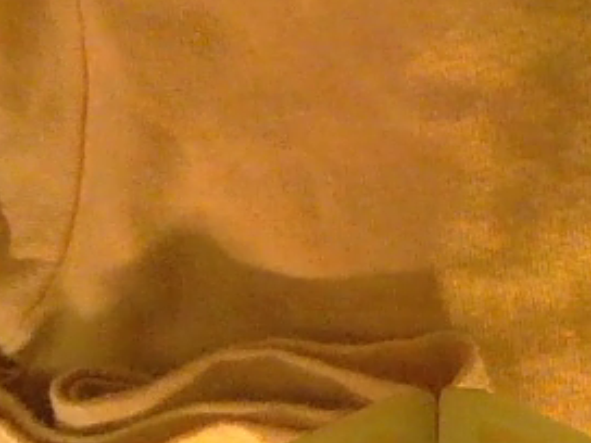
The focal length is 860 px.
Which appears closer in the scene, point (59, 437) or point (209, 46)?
point (209, 46)

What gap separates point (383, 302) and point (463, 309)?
12 millimetres

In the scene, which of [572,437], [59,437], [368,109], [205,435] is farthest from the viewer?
[59,437]

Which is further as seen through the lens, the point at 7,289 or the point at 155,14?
the point at 7,289

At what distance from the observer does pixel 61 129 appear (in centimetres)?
13.6

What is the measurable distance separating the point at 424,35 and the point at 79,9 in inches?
2.22

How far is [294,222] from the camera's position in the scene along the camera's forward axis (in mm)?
120

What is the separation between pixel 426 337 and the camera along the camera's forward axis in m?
0.111

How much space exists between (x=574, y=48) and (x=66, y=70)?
0.078m

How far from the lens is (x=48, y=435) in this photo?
0.496 ft

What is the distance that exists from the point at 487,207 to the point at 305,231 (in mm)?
28

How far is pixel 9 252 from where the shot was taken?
0.496 ft

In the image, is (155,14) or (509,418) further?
(155,14)

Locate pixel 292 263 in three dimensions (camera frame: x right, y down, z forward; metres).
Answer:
(0.000, 0.006, 0.123)

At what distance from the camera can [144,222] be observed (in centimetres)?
13.5

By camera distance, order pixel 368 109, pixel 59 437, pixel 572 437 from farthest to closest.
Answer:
1. pixel 59 437
2. pixel 368 109
3. pixel 572 437

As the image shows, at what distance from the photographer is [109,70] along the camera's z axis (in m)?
0.128

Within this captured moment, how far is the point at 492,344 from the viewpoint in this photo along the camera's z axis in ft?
0.349

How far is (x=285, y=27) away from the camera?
0.109 meters

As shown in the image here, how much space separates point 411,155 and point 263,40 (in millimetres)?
25

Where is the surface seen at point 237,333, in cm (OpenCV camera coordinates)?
(-0.8, 1.6, 13.2)

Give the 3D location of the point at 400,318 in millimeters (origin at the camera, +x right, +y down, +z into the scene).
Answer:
(14, 13, 114)
